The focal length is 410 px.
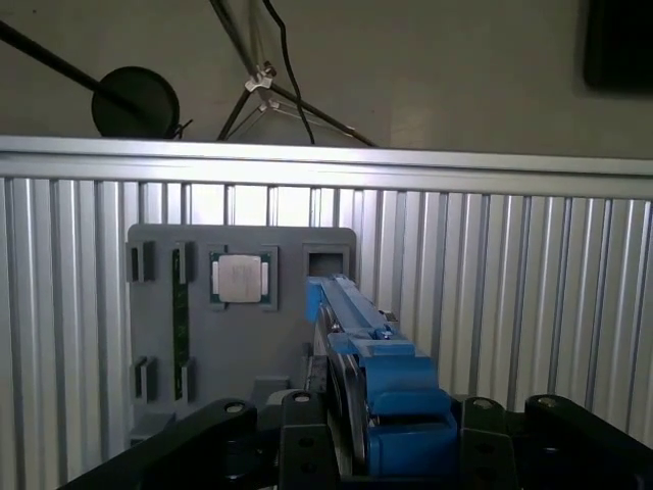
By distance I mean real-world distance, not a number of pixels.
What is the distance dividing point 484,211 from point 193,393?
323mm

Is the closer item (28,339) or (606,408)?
(28,339)

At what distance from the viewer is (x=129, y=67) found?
44.79 inches

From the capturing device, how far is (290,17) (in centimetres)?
119.1

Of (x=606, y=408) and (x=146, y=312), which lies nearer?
(x=146, y=312)

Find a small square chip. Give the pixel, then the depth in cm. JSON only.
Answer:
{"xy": [243, 279], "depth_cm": 35.9}

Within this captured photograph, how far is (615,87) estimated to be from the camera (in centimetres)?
120.6

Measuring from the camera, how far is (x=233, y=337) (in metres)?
0.37

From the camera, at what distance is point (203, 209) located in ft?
1.23

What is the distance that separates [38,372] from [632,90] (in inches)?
62.61

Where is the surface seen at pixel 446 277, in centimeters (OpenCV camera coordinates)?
(11.5, 2.5, 38.6)

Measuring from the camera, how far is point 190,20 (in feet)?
3.88

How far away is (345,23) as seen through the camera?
1198 mm

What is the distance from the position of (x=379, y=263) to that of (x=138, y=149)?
0.24 meters

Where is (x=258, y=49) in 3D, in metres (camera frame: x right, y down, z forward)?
(-0.200, -0.596, 1.191)

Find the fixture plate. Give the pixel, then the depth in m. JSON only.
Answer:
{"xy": [256, 348], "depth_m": 0.373}

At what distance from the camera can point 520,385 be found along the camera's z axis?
1.295ft

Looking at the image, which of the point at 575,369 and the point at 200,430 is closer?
the point at 200,430

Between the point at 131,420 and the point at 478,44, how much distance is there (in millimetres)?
1317
